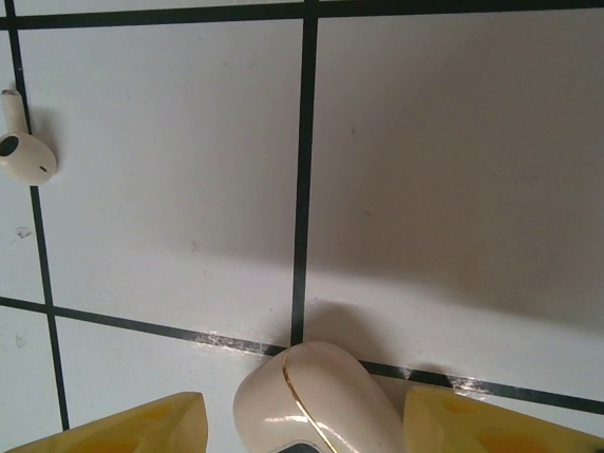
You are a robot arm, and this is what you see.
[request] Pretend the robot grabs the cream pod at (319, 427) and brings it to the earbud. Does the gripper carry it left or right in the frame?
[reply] left
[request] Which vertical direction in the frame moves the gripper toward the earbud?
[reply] up
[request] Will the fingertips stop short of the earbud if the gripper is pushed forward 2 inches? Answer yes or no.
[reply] Yes.
